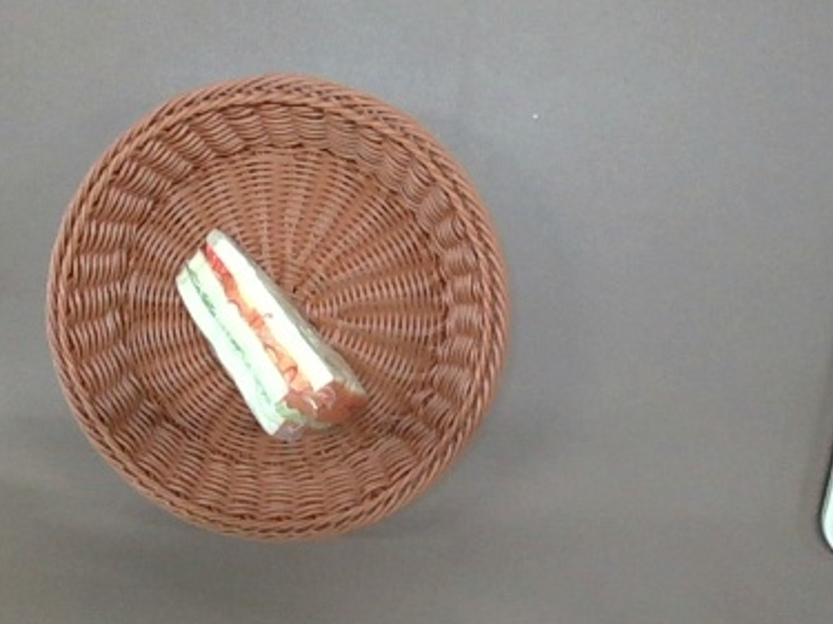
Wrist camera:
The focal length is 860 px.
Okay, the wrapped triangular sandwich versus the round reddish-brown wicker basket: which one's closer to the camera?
wrapped triangular sandwich
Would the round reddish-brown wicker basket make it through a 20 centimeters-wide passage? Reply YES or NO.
NO.
